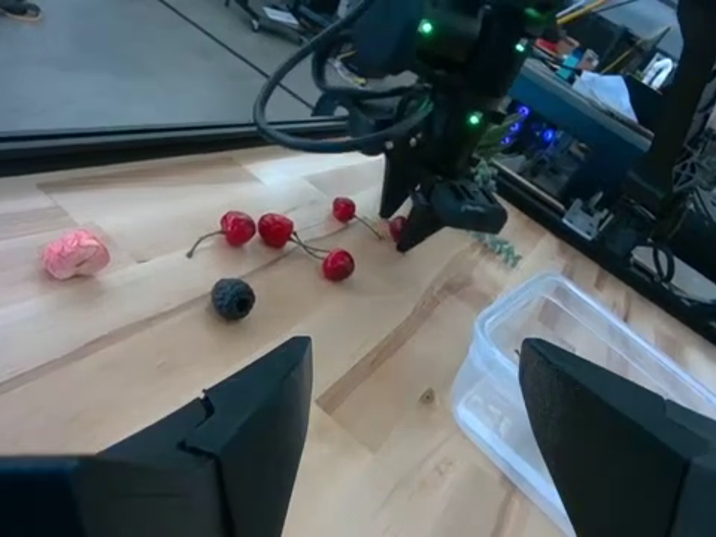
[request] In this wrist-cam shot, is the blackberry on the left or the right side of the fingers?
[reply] left
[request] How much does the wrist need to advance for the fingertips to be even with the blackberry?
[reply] 6.2 inches
